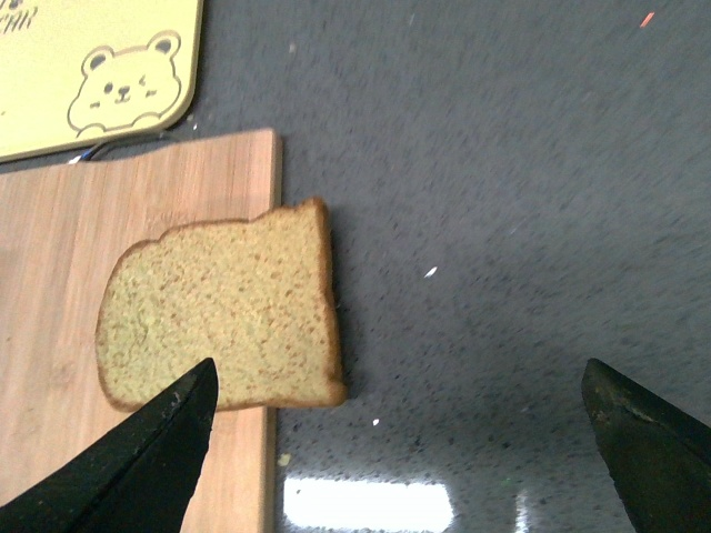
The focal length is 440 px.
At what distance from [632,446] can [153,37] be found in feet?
1.424

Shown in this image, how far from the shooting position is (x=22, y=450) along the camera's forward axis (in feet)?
0.885

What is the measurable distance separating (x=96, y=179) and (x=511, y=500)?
340 millimetres

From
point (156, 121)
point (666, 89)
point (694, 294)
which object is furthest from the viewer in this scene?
point (156, 121)

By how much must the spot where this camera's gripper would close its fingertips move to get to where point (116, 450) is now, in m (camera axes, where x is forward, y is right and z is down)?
(-0.030, -0.046, 0.006)

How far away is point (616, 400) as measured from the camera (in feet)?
0.291

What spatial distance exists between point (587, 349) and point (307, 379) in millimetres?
146

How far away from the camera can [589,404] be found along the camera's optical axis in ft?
0.326

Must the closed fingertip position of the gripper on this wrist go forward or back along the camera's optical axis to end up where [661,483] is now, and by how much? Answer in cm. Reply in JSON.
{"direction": "back", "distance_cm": 2.2}

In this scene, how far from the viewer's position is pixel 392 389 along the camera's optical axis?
0.245m

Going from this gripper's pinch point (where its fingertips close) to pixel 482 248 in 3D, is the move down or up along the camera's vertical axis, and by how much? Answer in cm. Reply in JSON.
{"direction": "up", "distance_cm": 3.6}

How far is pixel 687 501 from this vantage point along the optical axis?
7.3 cm

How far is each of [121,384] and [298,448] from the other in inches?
4.16

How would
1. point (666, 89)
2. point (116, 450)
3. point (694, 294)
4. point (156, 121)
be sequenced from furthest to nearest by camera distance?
point (156, 121)
point (666, 89)
point (694, 294)
point (116, 450)

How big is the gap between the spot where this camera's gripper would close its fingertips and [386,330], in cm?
15.6

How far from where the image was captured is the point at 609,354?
22.6cm

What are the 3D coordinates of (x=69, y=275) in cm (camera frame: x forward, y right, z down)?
(30.2, -19.7, 0.3)

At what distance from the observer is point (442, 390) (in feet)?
0.784

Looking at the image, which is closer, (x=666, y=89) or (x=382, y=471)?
(x=382, y=471)

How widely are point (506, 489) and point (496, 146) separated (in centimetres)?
19.5

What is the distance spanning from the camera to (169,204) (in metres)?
0.300

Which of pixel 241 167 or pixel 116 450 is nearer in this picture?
pixel 116 450

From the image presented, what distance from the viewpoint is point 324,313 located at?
235 mm

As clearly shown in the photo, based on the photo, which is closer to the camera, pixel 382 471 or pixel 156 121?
pixel 382 471

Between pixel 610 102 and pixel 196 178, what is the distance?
269 millimetres

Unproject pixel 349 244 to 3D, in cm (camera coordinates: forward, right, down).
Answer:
(27.7, -0.4, -1.7)

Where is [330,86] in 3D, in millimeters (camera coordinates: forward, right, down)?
(318, -18, -134)
